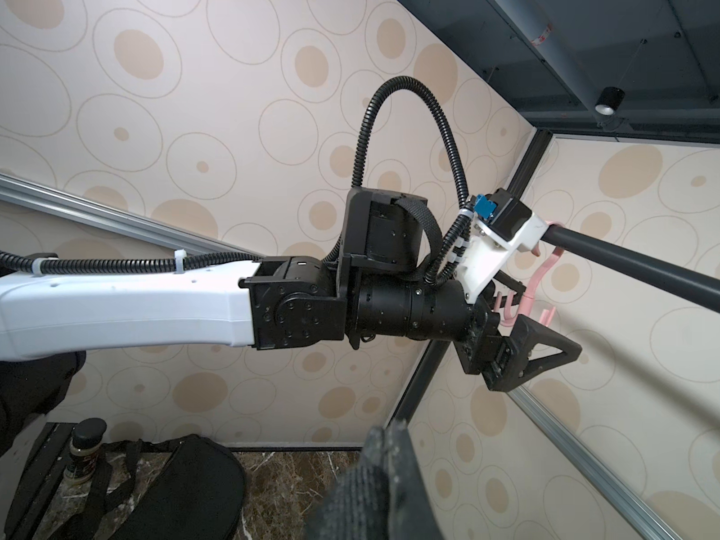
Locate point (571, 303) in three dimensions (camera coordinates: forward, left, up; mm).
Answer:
(578, -432, -64)

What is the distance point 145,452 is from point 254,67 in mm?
715

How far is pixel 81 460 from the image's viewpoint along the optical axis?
0.547 m

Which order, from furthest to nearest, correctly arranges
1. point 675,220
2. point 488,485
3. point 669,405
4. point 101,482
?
1. point 488,485
2. point 101,482
3. point 675,220
4. point 669,405

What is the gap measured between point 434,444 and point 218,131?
2.755 feet

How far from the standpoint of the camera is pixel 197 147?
0.528 meters

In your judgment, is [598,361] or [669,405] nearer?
[669,405]

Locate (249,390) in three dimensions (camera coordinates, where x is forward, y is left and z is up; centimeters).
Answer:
(74.7, 25.8, -26.8)

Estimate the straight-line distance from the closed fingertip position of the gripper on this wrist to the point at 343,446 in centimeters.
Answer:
94.1

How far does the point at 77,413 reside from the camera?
0.640 metres

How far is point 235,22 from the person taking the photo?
18.85 inches

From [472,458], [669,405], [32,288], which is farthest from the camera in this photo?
[472,458]

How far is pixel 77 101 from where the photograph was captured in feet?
1.530

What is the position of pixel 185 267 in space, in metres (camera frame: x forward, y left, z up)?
(0.253, 0.137, 0.002)

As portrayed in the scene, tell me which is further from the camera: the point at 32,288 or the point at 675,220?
the point at 675,220

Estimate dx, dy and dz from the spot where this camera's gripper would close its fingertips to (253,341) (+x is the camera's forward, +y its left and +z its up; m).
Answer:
(0.149, 0.091, -0.002)

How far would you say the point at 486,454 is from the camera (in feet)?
2.186

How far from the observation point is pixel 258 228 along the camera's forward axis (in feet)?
1.994

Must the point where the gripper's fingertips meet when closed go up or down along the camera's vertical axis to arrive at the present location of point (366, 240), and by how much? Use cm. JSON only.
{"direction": "up", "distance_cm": 7.3}

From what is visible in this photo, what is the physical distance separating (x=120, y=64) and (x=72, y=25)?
0.185 ft

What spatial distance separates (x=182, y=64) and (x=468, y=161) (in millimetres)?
570

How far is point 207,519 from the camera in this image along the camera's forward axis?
1.868 feet

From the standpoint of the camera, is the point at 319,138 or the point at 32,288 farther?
the point at 319,138

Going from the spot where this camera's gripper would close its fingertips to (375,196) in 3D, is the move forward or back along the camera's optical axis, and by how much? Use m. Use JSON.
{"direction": "forward", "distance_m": 0.139}

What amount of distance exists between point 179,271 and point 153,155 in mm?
369

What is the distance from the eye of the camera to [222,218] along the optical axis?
581 millimetres

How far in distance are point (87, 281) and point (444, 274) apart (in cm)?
26.9
